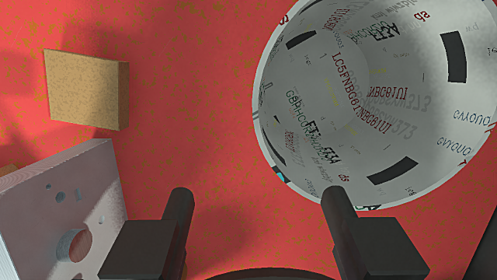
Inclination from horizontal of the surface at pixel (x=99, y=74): 0 deg
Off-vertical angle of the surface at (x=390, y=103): 5 deg
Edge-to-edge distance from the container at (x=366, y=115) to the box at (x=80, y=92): 0.15 meters
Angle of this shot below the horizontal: 72 deg
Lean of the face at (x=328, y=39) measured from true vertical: 90 deg
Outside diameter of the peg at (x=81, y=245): 0.03 meters
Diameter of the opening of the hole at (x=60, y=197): 0.01 meters
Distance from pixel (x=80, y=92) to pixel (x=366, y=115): 0.31 meters
